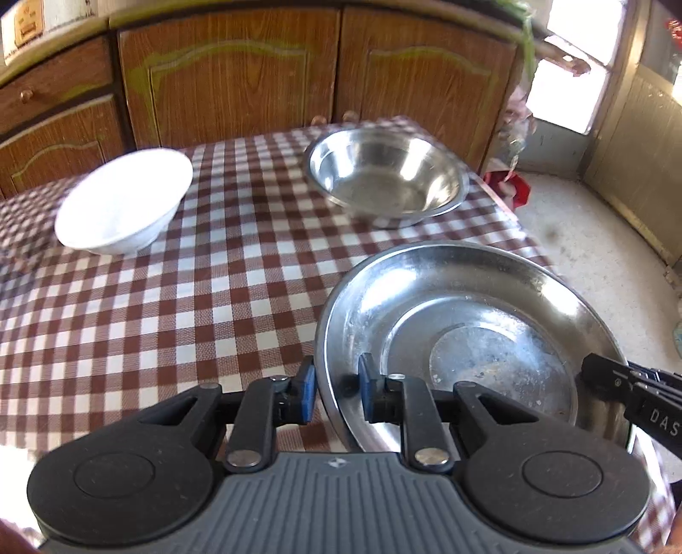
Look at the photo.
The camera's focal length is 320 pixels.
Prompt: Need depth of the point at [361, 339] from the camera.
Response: Approx. 0.182 m

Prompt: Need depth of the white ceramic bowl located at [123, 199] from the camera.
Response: Approx. 0.278 m

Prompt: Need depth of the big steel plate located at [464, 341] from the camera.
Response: Approx. 0.190 m

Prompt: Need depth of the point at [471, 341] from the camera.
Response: Approx. 0.189 m

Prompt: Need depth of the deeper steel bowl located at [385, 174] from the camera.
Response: Approx. 0.348 m

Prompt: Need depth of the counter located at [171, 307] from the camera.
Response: Approx. 0.230 m

